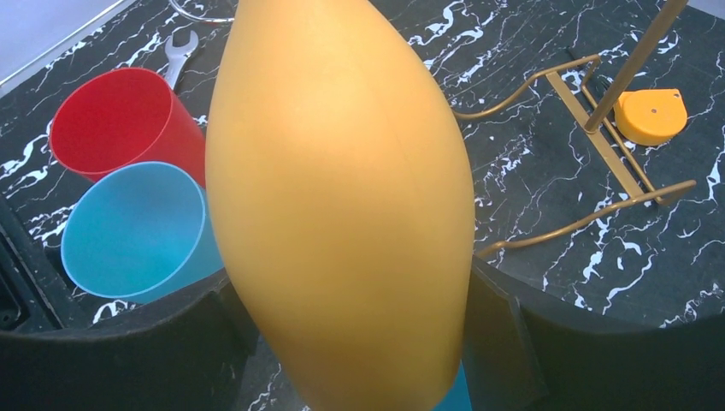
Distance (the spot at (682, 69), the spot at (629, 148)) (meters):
0.122
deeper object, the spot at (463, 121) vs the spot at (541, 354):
spot at (463, 121)
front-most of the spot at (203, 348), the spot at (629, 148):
spot at (203, 348)
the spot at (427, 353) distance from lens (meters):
0.092
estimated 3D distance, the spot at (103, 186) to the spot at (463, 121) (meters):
0.331
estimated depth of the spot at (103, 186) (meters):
0.219
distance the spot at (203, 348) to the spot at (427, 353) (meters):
0.054
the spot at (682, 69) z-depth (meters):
0.395
